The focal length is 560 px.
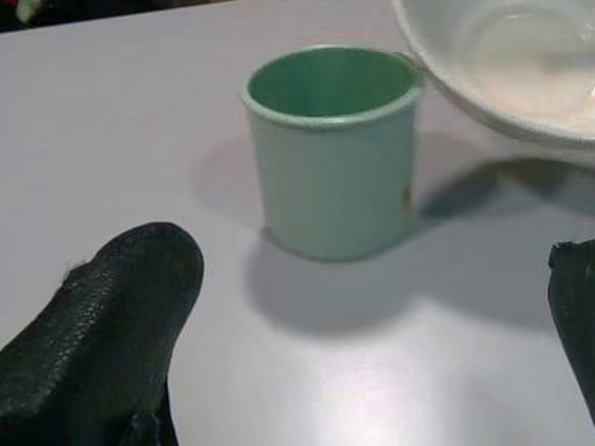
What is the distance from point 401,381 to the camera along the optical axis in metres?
0.225

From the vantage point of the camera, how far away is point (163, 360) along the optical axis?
0.285 ft

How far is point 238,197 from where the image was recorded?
329 mm

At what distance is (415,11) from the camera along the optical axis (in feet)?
0.922

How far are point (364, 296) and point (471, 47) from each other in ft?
0.506

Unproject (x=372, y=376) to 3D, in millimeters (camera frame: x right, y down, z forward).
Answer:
(31, 63, 228)

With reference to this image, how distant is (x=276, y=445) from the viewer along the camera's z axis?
211 millimetres

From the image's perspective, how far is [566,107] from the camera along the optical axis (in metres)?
0.283

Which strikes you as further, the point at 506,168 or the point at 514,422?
the point at 506,168

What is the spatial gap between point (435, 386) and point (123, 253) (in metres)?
0.170

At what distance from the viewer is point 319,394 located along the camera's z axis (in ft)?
0.737

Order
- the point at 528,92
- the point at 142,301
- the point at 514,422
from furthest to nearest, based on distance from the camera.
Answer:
the point at 528,92
the point at 514,422
the point at 142,301

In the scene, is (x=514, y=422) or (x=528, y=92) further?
(x=528, y=92)

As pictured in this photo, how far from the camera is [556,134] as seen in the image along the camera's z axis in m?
0.229

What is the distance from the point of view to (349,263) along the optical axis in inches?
10.88

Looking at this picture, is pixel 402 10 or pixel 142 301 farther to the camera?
pixel 402 10

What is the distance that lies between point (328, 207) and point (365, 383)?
3.23 inches

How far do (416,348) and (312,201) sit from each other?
0.081 m

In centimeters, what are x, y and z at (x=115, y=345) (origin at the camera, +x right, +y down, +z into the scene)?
(-2.3, 1.5, 7.1)

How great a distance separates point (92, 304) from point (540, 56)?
296mm

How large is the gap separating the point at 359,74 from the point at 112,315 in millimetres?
257

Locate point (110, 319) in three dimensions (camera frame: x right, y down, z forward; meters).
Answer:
(-0.024, 0.012, 0.072)

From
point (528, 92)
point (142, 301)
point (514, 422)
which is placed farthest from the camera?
point (528, 92)
